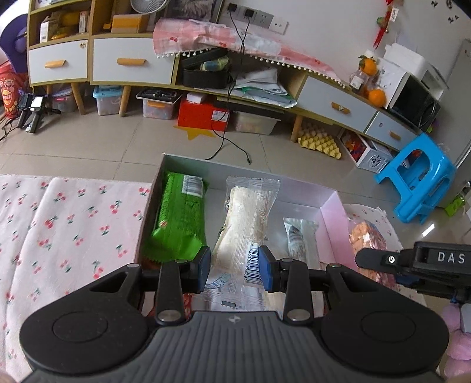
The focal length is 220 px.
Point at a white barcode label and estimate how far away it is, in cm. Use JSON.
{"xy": [192, 186], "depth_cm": 22.1}
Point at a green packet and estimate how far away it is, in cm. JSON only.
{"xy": [179, 236], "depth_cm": 18.4}
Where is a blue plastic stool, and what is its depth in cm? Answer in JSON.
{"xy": [421, 185], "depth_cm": 85.1}
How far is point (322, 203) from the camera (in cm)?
32.1
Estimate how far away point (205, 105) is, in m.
0.876
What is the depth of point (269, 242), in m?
0.262
